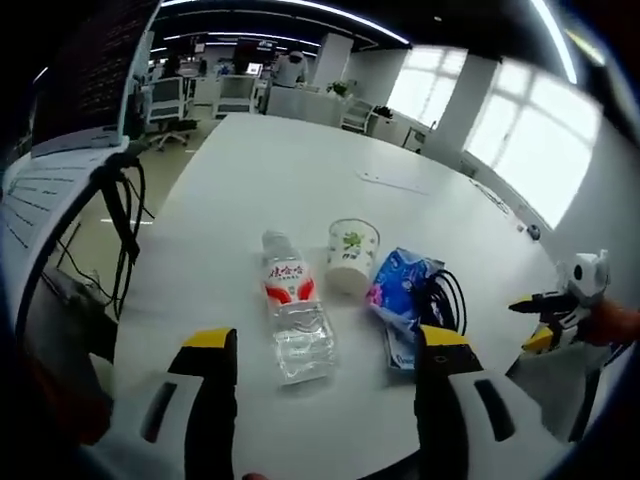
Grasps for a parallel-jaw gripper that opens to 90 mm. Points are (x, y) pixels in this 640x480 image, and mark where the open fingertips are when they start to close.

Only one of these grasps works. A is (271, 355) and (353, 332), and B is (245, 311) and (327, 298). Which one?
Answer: B

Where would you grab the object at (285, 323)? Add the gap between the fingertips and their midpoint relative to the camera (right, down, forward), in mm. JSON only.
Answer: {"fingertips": [[248, 277], [327, 304]], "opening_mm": 89, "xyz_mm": [-41, 55, 213]}

